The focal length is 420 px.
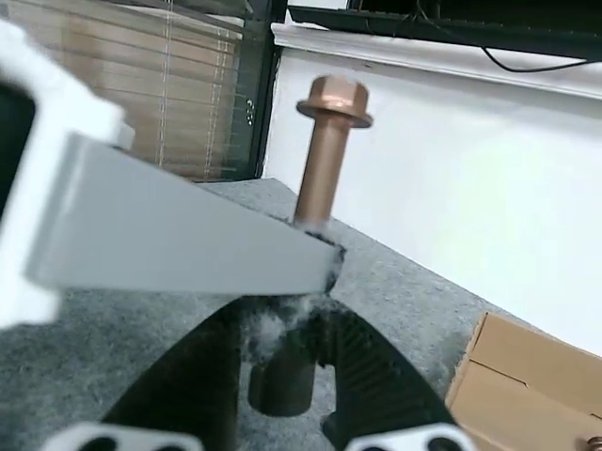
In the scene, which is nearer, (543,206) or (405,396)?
(405,396)

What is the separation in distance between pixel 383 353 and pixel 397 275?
420 mm

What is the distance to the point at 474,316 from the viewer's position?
1.513 feet

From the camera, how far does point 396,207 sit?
1.937ft

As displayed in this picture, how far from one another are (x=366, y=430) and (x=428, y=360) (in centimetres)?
31.7

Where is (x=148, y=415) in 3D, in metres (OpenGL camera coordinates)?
(-0.030, -0.034, -0.077)

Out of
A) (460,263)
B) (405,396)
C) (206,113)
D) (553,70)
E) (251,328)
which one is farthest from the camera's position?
(206,113)

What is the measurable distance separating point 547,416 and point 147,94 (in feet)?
2.051

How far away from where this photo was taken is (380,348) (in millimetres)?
107

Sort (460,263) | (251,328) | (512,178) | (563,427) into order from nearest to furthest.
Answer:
(251,328) → (563,427) → (512,178) → (460,263)

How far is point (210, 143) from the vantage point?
0.728 metres

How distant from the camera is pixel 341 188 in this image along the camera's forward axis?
66.2 cm

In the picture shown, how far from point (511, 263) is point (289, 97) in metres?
0.447

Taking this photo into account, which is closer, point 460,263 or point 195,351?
point 195,351

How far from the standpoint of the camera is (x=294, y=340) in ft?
0.389

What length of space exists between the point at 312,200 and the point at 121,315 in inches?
11.71

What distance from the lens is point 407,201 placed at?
22.68 inches

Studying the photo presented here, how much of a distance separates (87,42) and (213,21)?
0.187 metres

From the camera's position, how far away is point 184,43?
636 millimetres

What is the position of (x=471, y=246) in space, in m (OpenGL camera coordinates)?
(0.194, -0.025, -0.517)

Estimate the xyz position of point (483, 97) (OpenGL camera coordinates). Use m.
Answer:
(0.195, 0.147, -0.485)

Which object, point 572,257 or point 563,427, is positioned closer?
point 563,427

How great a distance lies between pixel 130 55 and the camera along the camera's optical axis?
0.595 m
